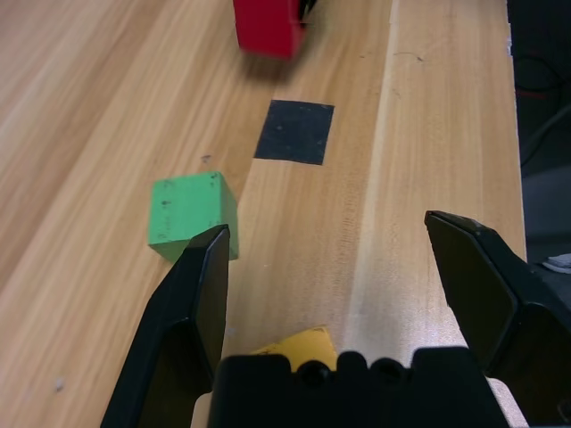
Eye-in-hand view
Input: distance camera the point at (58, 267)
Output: 21.9cm
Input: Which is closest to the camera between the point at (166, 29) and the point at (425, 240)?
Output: the point at (425, 240)
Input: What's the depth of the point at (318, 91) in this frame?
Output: 26.9cm
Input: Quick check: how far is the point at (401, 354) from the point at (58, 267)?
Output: 20.8cm
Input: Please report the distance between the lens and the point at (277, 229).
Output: 21.8cm
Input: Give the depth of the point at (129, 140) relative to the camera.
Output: 26.3cm
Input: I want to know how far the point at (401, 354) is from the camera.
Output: 17.9cm
